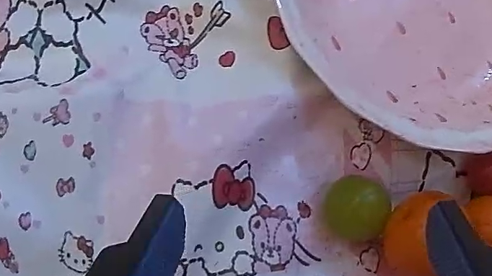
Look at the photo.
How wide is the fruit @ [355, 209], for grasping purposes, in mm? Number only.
32
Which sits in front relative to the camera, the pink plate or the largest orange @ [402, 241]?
largest orange
